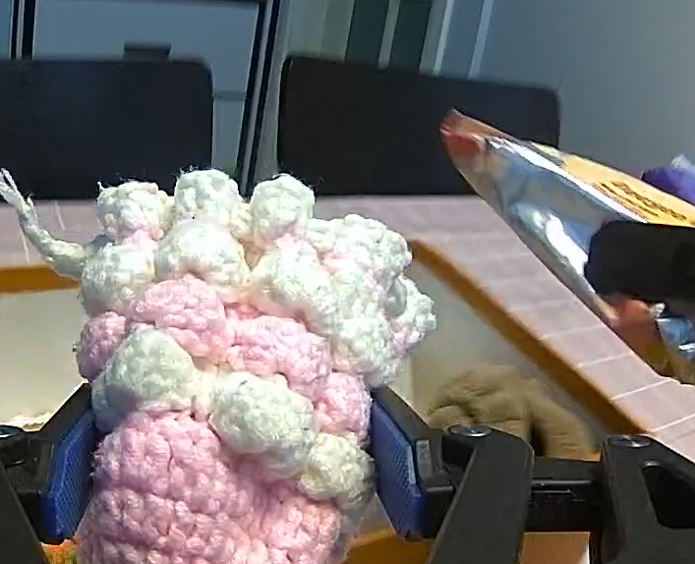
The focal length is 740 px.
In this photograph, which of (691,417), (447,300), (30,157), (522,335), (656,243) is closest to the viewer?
(656,243)

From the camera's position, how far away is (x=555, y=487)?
0.101 m

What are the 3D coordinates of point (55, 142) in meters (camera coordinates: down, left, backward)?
(-0.137, 0.289, -0.681)

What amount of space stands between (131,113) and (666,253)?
646 millimetres

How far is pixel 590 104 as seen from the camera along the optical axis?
1.126 meters

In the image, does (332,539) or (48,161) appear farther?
(48,161)

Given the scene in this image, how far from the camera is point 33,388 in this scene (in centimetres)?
36.6

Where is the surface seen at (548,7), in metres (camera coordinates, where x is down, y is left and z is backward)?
(-0.462, -0.356, -1.173)

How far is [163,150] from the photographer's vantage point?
74.1cm

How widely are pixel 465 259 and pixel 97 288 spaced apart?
60.8cm

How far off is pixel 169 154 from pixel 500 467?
27.41 inches

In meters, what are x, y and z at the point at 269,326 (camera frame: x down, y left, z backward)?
(0.008, 0.014, -0.130)

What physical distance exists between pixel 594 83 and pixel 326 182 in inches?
20.75

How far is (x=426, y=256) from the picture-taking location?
0.460 meters

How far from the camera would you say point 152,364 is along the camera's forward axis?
4.53 inches

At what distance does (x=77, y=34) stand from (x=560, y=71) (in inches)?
50.35

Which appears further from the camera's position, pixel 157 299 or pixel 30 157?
pixel 30 157

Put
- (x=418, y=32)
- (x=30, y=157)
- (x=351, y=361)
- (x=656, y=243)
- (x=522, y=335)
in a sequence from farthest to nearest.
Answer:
(x=418, y=32) → (x=30, y=157) → (x=522, y=335) → (x=656, y=243) → (x=351, y=361)

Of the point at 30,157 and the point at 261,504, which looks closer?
the point at 261,504

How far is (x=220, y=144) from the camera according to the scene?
213.8cm

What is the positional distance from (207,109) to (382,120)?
0.741 feet

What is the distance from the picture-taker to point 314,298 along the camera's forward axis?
0.439 feet

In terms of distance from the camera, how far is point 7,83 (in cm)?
64.4
